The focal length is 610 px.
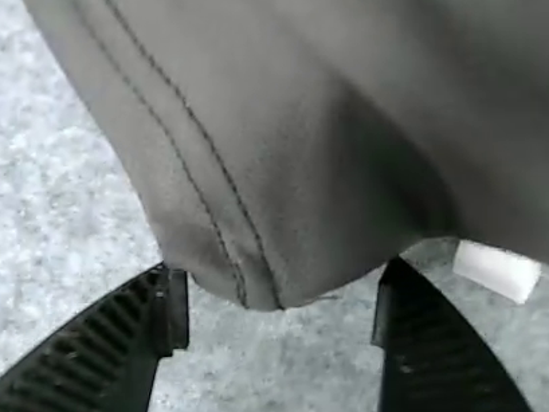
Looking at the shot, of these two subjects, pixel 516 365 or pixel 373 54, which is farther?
pixel 516 365

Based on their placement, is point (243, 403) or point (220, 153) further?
point (243, 403)

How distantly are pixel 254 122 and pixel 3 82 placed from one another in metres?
0.05

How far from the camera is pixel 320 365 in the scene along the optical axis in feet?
0.50

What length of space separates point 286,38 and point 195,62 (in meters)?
0.02

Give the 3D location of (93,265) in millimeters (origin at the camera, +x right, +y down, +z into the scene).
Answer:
(-39, 13, 129)

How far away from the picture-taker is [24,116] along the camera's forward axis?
10.9cm

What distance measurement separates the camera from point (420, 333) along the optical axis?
0.10 metres

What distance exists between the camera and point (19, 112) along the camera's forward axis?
109 mm

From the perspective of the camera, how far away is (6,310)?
5.30 inches

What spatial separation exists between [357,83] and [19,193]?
0.225 feet

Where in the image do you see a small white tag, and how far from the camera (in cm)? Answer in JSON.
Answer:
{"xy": [495, 270], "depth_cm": 13.2}

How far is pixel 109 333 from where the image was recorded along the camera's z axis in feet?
0.32

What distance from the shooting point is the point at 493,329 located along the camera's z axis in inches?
5.71

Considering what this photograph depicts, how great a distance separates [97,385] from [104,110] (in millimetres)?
47

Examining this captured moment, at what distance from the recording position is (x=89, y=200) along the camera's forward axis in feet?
0.39

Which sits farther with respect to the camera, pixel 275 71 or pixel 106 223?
pixel 106 223

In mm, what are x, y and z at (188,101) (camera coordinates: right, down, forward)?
(-15, -18, 104)
